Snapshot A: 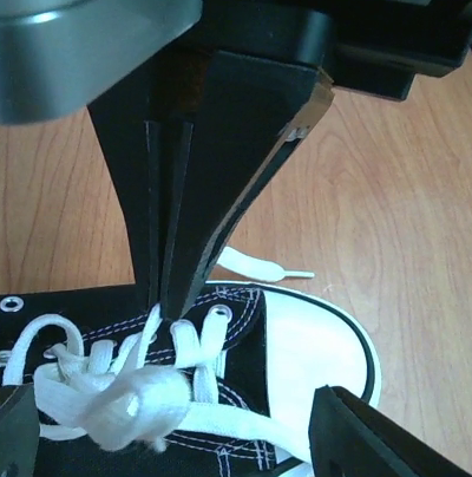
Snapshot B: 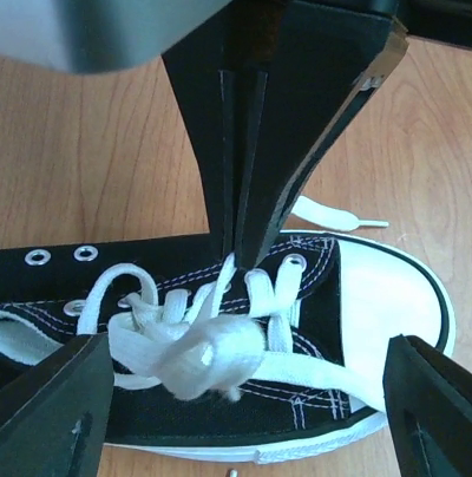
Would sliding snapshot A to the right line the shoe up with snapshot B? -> Yes
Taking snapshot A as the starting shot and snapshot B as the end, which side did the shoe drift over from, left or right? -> Left
